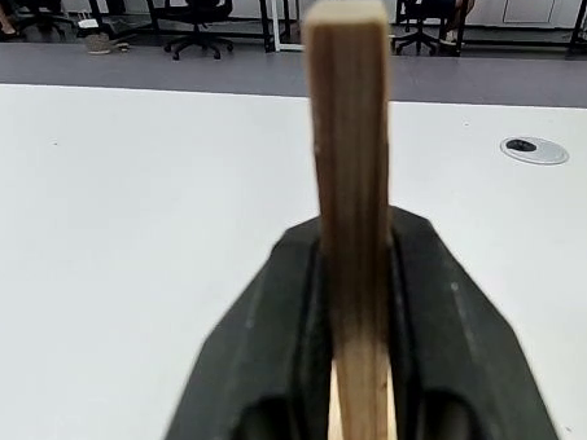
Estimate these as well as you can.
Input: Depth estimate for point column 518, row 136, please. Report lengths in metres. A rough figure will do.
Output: 0.34 metres.
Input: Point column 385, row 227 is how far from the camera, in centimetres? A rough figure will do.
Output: I'd say 7 centimetres.
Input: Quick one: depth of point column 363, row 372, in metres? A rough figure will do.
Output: I'd estimate 0.08 metres.
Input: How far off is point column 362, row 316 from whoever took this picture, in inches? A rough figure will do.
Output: The depth is 3 inches.
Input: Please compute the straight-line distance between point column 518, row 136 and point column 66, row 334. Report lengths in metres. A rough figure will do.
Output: approx 0.36 metres
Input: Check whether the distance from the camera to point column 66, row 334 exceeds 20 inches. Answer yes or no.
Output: No
